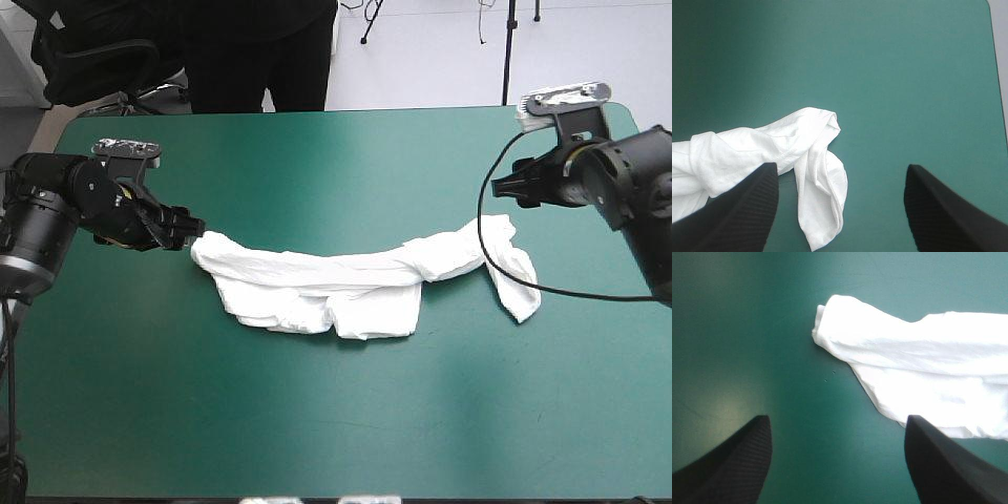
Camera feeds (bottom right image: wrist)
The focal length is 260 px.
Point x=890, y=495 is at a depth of 0.305 m.
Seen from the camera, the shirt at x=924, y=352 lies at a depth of 0.280 m.
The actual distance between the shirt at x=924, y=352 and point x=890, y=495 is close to 0.172 m.
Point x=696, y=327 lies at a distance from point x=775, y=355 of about 0.098 m.
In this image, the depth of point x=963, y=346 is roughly 0.292 m.
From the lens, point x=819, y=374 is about 0.308 m away.
